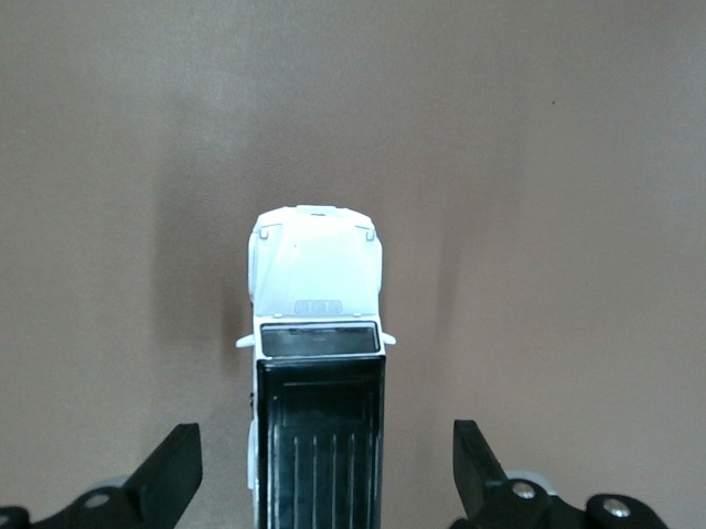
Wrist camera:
Measure the straight-line distance from the jeep @ x=317, y=287 to the surface at x=654, y=407. Report lengths in mm.

201 mm.

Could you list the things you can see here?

I can see a toy vehicle, two dark gripper fingers and a plain brownish-grey surface.

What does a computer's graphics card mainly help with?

Rendering images and video

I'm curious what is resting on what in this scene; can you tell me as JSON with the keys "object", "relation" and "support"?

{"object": "white and black toy vehicle", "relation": "on", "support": "plain brownish-grey surface"}

Please tell me whether the surface at x=199, y=496 or the jeep @ x=317, y=287 is farther from the camera.

The surface at x=199, y=496.

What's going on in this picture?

A white toy vehicle with a black roof is seen from above on a plain brownish-grey surface, with a black gripper finger on either side of the view.

